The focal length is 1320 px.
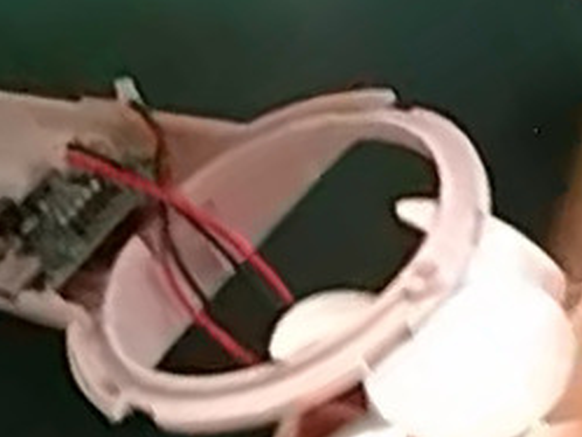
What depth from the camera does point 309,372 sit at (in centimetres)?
16.3

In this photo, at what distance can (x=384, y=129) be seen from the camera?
19.8 cm

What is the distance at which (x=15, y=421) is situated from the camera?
52.5 centimetres

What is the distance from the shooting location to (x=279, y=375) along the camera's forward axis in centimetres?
16.5

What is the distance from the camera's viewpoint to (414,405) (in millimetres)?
158

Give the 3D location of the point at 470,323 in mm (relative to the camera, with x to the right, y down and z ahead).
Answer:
(23, 13, 164)

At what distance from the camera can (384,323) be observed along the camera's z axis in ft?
0.535

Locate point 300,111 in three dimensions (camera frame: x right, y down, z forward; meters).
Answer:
(0.002, -0.016, 0.206)

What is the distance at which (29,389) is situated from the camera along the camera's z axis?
531 millimetres

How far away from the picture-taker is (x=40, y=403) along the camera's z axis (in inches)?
20.80

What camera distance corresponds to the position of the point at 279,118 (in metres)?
0.206

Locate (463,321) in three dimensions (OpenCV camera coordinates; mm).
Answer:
(22, 13, 164)
